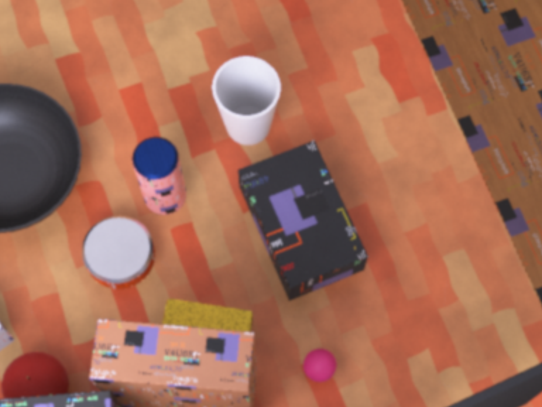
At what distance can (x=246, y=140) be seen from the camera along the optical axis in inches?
56.97

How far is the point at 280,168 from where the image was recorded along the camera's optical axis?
54.65 inches

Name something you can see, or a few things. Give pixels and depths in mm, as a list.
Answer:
- cup (246, 96): 1460 mm
- can (119, 252): 1383 mm

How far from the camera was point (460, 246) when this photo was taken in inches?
55.94

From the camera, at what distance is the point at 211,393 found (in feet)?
3.848

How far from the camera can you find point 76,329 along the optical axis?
1387 mm

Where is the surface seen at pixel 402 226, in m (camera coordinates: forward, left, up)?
(1.430, -0.167, -0.029)

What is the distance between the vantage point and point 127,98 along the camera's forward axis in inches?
58.56

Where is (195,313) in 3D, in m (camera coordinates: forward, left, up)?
(1.361, 0.090, -0.130)

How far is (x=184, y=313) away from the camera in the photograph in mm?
1361

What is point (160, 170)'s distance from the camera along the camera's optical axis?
4.302 feet
